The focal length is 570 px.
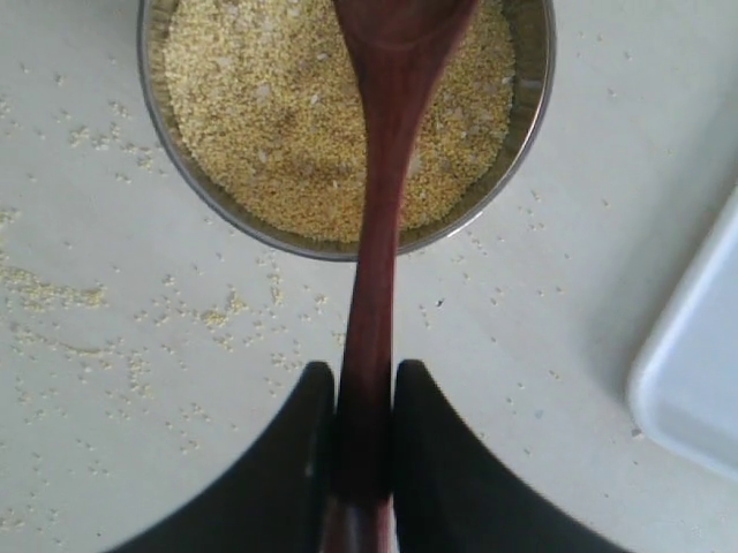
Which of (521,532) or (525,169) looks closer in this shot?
(521,532)

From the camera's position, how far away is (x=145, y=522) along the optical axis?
0.936ft

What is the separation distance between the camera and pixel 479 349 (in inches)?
10.92

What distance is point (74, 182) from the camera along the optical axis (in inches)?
10.09

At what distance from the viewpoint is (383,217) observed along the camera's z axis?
111 millimetres

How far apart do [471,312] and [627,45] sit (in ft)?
0.458

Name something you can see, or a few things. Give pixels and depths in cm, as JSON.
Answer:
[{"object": "wooden spoon", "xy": [381, 173], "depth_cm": 11.4}, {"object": "millet", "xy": [254, 104], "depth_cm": 21.1}]

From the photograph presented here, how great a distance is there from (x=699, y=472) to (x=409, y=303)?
0.574 feet

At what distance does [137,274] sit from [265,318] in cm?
6.2

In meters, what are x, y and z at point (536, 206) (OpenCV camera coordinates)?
(0.080, -0.022, 0.267)

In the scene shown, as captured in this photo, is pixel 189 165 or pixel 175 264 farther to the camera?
pixel 175 264

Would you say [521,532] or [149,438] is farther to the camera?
[149,438]

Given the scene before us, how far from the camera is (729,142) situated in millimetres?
265

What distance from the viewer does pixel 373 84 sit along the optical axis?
0.118 m

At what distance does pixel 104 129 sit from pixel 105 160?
1.4 cm

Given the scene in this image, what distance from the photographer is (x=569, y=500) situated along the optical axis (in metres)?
0.293

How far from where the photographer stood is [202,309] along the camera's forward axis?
26.8cm

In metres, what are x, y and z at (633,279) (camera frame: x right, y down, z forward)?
(0.128, 0.013, 0.275)
